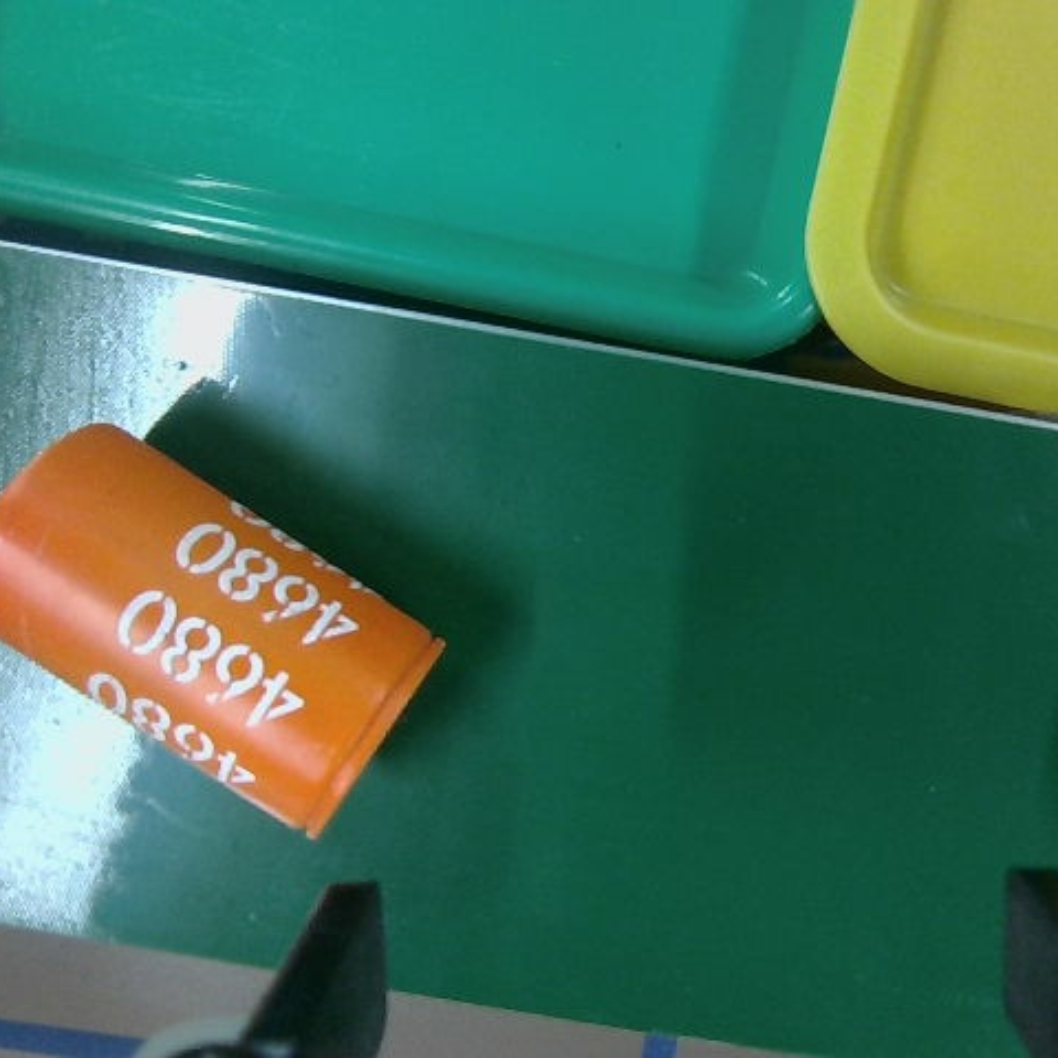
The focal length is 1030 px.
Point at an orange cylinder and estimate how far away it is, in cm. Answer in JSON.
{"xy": [144, 585], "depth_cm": 18.4}
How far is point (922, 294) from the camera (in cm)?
27.6
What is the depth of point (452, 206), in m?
0.275
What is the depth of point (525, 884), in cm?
22.6
